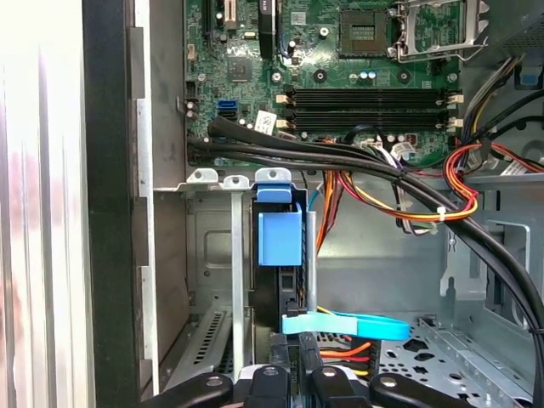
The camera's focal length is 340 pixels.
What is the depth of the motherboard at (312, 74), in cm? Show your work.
Actual size ≈ 24.5 cm
Endpoints: (186, 64), (458, 87)
Apparent size = √((458 - 186)² + (87 - 64)²) = 273 px
Distance from the camera = focal length · actual size / apparent size = 340 · 24.5 / 273 = 30.5 cm
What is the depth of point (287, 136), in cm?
24.6
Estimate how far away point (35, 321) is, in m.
0.330
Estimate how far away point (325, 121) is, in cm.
29.6
